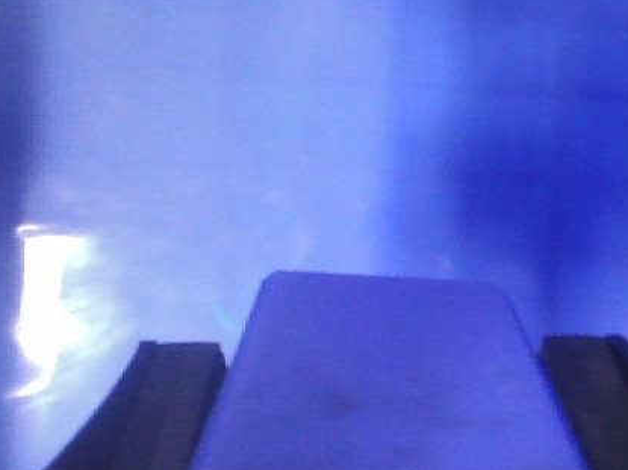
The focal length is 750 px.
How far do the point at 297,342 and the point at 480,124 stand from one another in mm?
195

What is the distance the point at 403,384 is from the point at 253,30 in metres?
0.213

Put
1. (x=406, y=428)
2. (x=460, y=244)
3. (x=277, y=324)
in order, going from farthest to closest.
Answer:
(x=460, y=244) > (x=277, y=324) > (x=406, y=428)

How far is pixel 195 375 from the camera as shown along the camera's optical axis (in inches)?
3.95

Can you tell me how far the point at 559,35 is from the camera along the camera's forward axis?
0.274 metres

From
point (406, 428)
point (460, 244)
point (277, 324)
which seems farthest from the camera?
point (460, 244)

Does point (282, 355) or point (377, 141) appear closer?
point (282, 355)

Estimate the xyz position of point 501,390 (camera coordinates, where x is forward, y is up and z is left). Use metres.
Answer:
(0.088, -0.018, -0.022)

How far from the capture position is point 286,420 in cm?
8.4

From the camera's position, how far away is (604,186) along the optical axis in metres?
0.262

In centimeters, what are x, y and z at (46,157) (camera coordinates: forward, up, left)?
(28.0, 2.8, 9.6)

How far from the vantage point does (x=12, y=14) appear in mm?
278

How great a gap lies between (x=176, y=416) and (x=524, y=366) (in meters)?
0.043

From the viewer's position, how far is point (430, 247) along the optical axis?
0.273m

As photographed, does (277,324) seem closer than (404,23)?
Yes

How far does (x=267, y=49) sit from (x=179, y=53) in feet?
0.105

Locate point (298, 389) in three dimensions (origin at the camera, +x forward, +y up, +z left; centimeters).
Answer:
(8.9, -1.8, 0.2)

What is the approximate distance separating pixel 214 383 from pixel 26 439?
20.7 centimetres

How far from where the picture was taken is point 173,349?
108 mm

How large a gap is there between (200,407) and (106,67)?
0.211 meters

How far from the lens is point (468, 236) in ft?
0.893

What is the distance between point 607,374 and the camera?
9.9 centimetres
